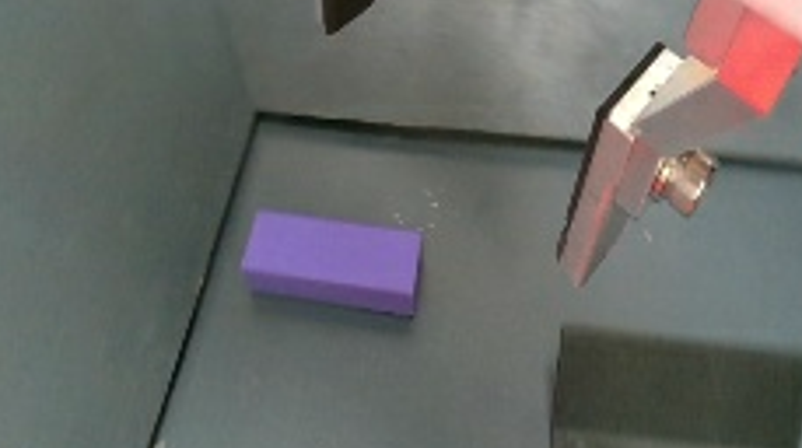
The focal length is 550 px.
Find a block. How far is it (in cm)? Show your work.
Location: (292, 257)
Opposite edges: (248, 250), (418, 274)
Span in pixels = √((418 - 248)² + (274 - 250)²) = 172 px
True span ≈ 9.9 cm
Depth = focal length × true span / span in pixels = 550 × 9.9 / 172 = 31.7 cm
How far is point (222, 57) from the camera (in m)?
0.37
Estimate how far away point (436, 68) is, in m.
0.37
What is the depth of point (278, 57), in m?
0.38
